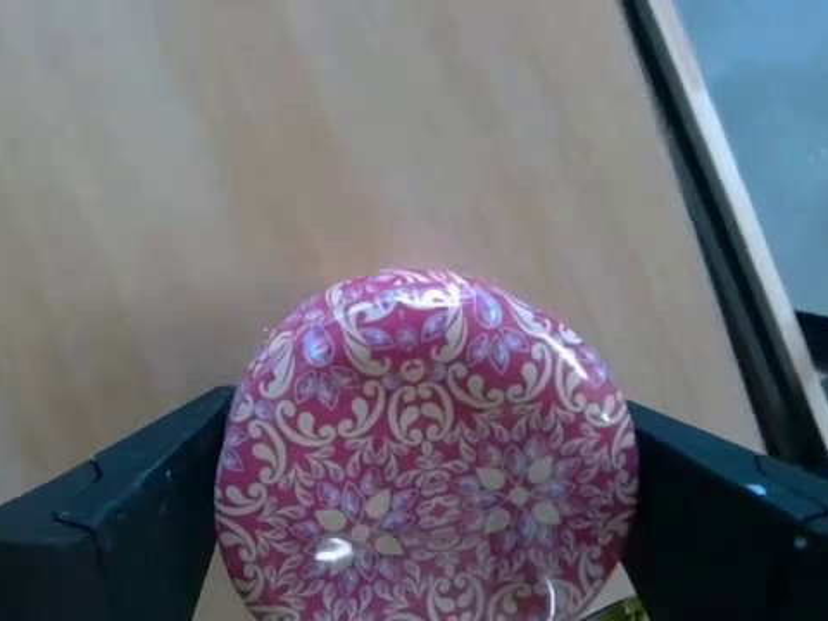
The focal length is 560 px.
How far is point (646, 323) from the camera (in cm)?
11.2
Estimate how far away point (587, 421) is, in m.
0.07
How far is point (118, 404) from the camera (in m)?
0.10
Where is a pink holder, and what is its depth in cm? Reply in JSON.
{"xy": [430, 466], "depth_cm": 7.4}
